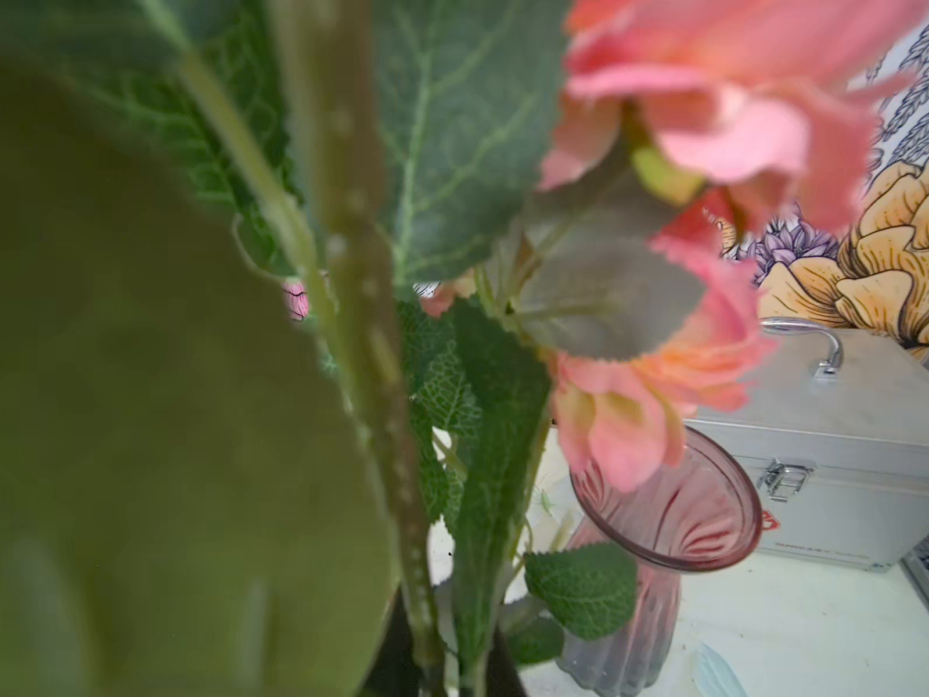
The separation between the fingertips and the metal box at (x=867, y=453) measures 0.406 m.
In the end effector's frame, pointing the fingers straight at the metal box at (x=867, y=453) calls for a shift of 0.342 m right and 0.110 m down.
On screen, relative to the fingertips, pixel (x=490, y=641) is lower.
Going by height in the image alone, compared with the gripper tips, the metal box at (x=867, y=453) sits higher.
